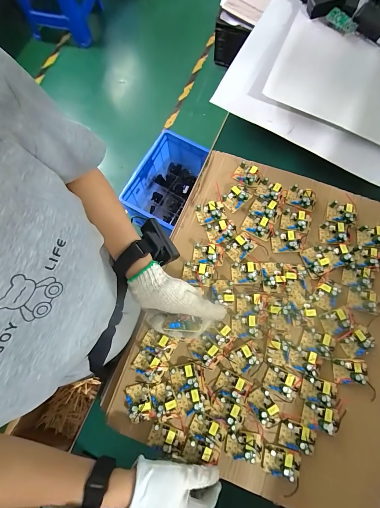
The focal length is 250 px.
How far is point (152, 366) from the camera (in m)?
0.39
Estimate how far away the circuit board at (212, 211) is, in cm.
45.2
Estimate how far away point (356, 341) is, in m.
0.39
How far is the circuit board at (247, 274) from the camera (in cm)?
42.3
